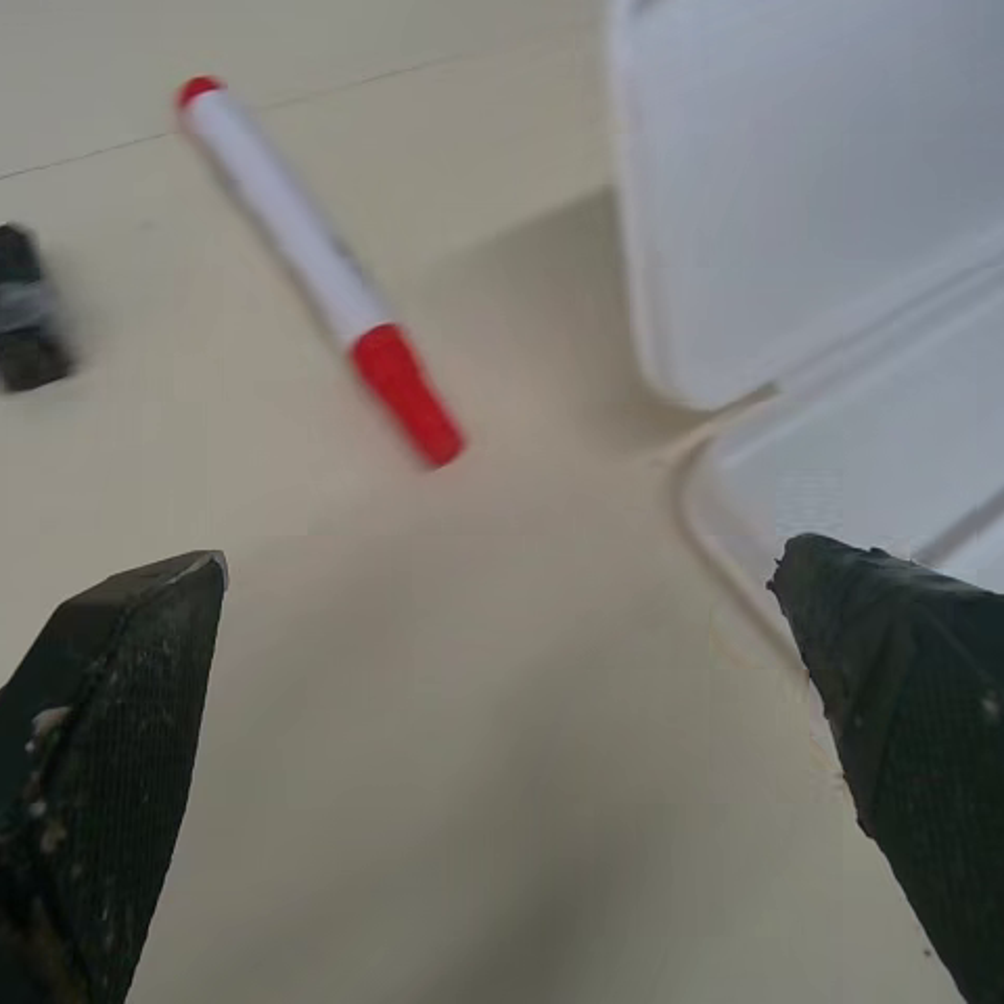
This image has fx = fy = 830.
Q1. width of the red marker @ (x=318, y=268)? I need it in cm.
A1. Looks like 1.6 centimeters.

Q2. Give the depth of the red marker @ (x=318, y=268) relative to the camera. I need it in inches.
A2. I'd estimate 8.1 inches.

